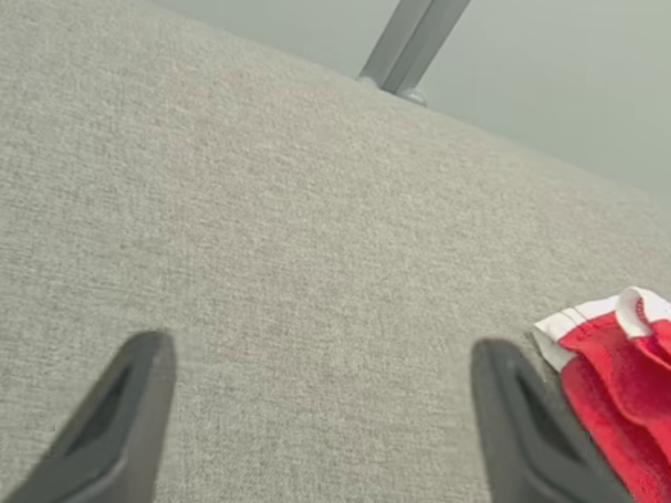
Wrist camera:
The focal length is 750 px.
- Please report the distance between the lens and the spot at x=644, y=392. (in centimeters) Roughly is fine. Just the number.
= 28
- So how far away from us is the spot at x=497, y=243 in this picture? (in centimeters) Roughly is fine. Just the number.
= 36
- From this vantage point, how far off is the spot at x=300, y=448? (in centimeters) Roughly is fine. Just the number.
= 22
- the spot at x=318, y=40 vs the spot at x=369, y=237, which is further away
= spot at x=318, y=40
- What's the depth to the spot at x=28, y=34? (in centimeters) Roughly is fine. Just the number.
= 31
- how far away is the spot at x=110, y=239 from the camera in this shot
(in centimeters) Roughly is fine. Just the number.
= 24
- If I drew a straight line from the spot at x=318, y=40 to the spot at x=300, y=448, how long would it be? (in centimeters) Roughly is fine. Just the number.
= 59
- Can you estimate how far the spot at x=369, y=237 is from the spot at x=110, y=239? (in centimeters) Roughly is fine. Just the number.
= 11
